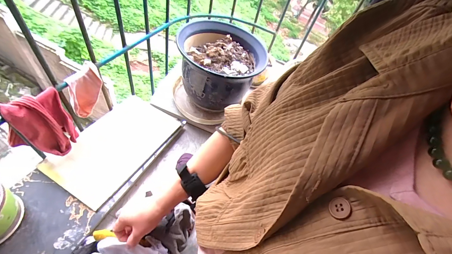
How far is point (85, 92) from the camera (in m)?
0.54
